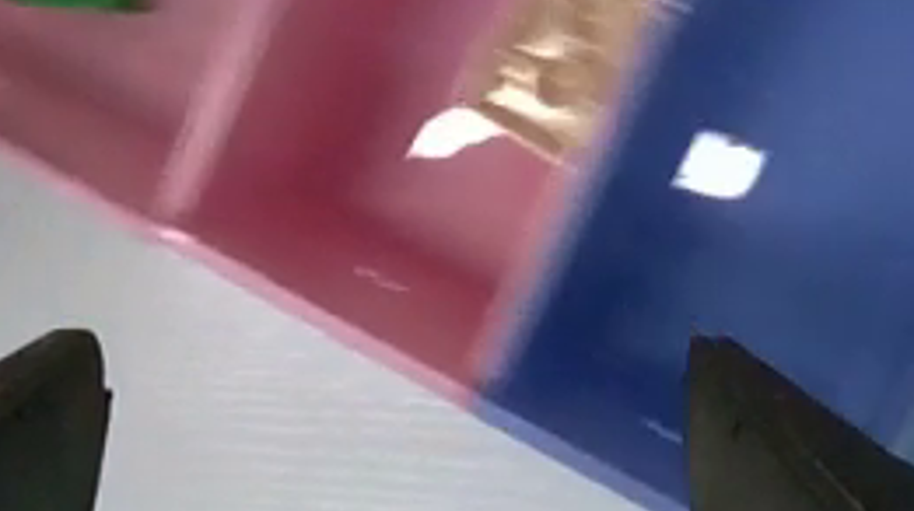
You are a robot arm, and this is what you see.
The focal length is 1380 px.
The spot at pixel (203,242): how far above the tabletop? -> 7 centimetres
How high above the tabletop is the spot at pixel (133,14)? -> 0 centimetres
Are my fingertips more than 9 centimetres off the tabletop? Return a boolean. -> true
